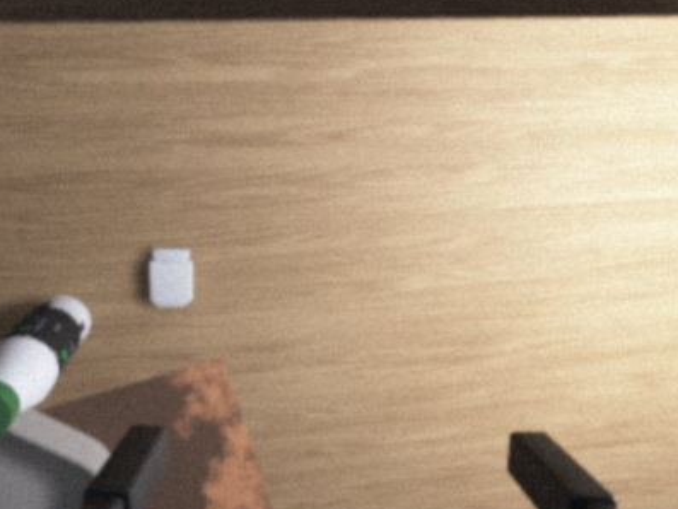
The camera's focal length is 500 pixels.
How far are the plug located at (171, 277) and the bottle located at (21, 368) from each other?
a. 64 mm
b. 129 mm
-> b
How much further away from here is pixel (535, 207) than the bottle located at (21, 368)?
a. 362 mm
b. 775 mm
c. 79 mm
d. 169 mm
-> d
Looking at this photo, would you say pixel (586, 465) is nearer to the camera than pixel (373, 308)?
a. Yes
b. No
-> b
